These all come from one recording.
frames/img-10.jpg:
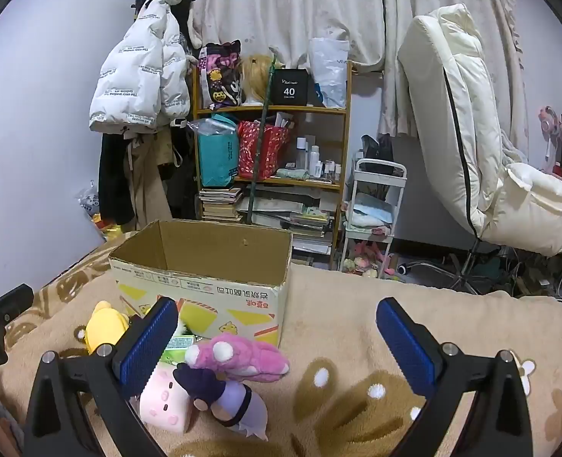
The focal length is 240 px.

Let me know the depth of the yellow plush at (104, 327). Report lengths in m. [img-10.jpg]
0.220m.
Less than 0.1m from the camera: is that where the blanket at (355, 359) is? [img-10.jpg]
No.
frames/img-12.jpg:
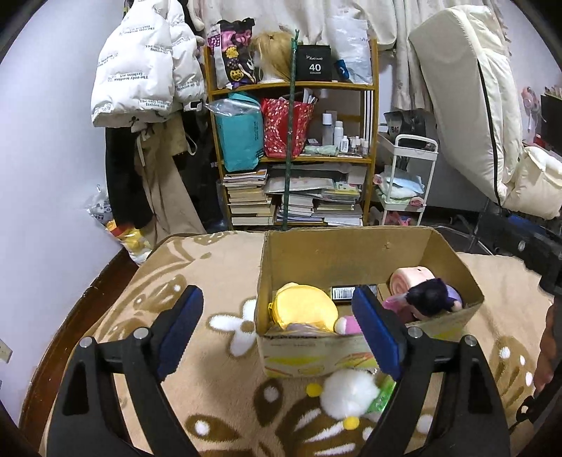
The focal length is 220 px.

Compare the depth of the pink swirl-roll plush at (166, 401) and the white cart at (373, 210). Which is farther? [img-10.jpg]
The white cart.
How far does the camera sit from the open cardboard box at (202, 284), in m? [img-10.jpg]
0.246m.
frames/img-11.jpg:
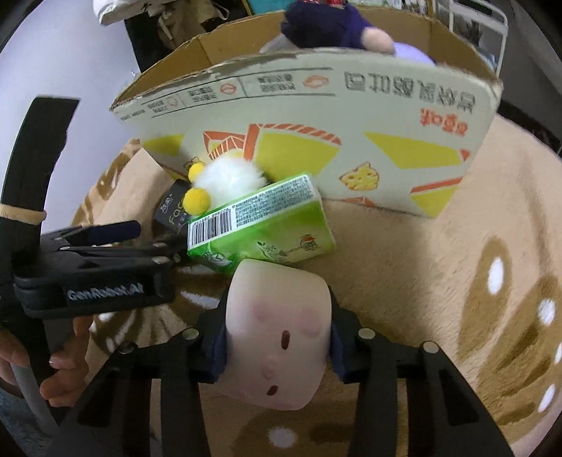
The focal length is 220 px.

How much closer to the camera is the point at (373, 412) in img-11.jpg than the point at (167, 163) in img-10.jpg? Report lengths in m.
1.005m.
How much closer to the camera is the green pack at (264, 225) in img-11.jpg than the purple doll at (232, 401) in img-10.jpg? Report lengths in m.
0.069m.
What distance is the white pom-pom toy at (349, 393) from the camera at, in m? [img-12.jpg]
0.150m.
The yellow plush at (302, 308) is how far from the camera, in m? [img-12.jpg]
0.240m.
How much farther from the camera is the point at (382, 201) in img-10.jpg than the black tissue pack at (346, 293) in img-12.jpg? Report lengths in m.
0.697m.
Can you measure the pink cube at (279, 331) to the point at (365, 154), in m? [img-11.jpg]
0.095m.
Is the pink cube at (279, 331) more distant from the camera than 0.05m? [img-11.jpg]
Yes.
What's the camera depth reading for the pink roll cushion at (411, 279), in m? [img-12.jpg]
0.247m.
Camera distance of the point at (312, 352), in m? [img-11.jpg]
0.080m.
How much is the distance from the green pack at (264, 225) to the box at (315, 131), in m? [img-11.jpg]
0.054m.
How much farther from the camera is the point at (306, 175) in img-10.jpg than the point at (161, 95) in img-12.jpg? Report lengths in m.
0.514m.
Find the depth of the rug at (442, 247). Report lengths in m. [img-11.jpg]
0.126m.
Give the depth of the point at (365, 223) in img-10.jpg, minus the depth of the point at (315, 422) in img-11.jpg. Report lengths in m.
0.760m.
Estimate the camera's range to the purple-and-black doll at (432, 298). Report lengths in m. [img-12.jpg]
0.151m.
